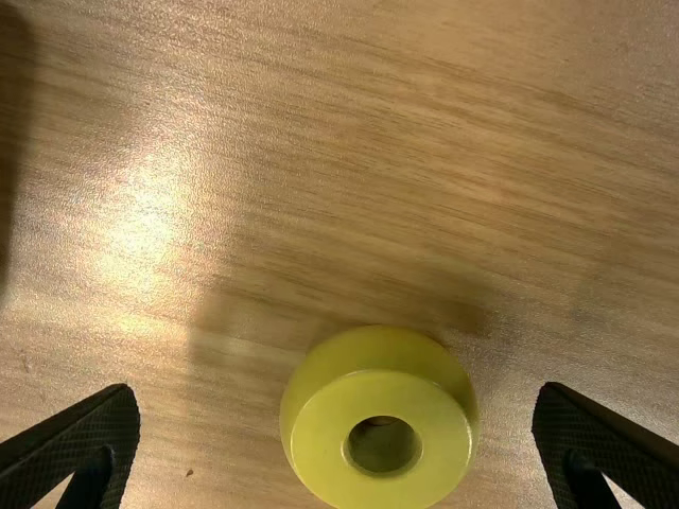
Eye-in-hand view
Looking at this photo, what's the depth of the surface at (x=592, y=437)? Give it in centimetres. 7.3 centimetres
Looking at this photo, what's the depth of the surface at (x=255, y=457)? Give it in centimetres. 12.2 centimetres
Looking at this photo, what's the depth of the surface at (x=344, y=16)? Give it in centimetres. 8.7 centimetres
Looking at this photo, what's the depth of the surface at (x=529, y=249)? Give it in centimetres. 10.1 centimetres
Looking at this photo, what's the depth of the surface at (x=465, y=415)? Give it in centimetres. 9.2 centimetres
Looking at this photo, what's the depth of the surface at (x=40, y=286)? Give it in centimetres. 10.8 centimetres
